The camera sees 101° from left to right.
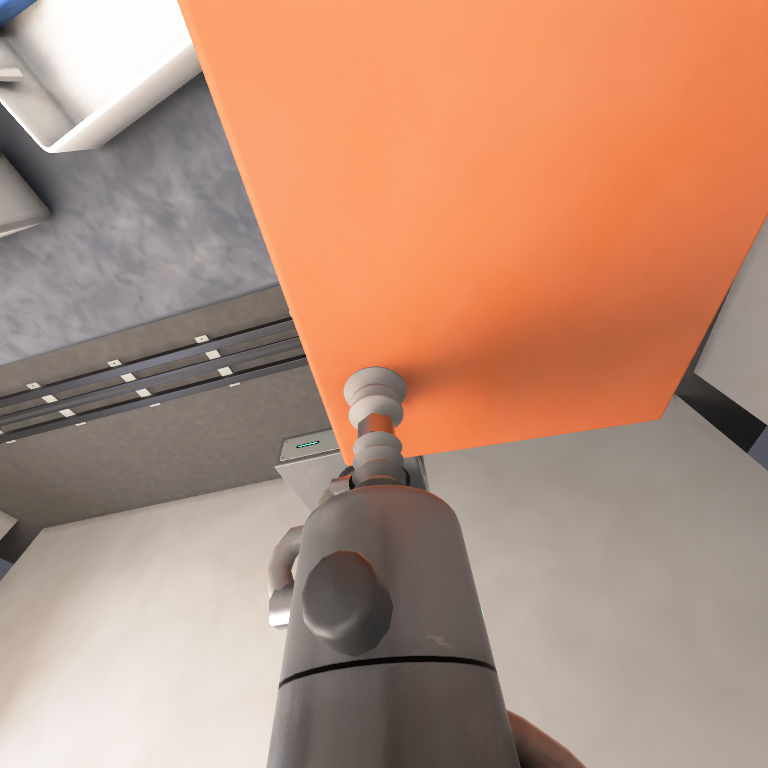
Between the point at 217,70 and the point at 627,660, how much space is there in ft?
5.557

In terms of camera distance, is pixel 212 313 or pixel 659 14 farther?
pixel 212 313

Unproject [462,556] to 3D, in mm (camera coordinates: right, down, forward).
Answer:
(16, 36, 66)

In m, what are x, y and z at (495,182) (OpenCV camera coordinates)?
(0.030, -0.054, 0.084)

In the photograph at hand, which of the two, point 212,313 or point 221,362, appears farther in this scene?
point 221,362

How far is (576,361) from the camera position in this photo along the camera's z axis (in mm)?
122

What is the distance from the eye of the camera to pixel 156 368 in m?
1.545

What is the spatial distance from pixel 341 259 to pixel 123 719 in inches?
86.77

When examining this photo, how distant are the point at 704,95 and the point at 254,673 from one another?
6.292 feet

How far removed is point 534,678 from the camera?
1.117 meters

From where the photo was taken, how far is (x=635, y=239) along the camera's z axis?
9.6 cm

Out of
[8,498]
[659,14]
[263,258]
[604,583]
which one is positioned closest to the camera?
[659,14]

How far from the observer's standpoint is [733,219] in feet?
0.308

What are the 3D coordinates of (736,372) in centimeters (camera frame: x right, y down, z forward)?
(168.1, -5.5, 150.5)

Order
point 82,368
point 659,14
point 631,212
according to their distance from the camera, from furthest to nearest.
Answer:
1. point 82,368
2. point 631,212
3. point 659,14

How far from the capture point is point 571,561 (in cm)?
135.1

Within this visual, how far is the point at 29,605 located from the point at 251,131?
3085mm

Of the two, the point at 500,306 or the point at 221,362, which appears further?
the point at 221,362

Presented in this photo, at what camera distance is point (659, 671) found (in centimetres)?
105.5

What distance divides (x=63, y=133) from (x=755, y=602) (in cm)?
211.7

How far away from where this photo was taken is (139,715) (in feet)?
4.373

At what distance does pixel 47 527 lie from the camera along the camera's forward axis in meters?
2.356

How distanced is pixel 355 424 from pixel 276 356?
4.987 feet
